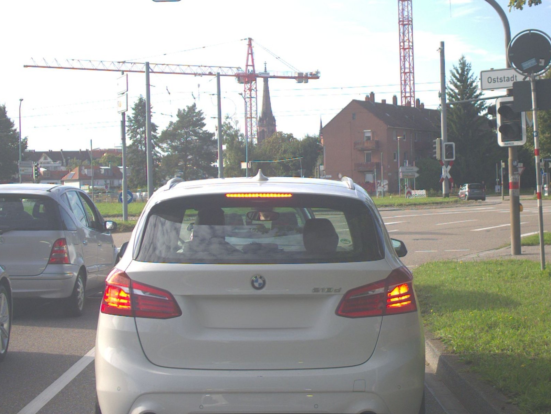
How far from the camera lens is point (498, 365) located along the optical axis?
345 inches

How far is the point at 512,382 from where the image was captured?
8.05 m

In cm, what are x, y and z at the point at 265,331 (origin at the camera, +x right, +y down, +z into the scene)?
(-5, 61, 587)

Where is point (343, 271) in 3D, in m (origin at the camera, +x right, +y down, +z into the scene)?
(0.33, 0.32, 5.83)

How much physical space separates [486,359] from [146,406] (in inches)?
164

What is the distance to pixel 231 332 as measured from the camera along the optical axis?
587 cm

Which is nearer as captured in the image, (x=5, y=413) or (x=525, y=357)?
(x=5, y=413)

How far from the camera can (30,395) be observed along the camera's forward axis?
28.7ft

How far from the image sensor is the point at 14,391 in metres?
8.88

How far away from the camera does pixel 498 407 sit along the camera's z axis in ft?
24.3

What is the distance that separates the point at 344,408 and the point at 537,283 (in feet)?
34.9

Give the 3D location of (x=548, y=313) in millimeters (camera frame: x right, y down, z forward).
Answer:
(2763, 1071, 11927)

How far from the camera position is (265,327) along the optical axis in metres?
5.87

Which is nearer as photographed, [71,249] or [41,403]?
[41,403]

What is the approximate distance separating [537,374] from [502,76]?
16269 millimetres

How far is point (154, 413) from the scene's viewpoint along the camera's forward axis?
580 centimetres

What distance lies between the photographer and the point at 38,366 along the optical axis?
33.2 feet

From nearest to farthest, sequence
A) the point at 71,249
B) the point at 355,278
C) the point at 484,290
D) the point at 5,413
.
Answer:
the point at 355,278 → the point at 5,413 → the point at 71,249 → the point at 484,290

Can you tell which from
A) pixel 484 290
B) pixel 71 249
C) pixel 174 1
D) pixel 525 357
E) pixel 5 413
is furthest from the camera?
pixel 174 1

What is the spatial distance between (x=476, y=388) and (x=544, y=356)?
4.02 ft

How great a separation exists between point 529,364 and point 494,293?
17.2ft

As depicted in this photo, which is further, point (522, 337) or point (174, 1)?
point (174, 1)

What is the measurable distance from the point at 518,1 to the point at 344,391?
191 inches
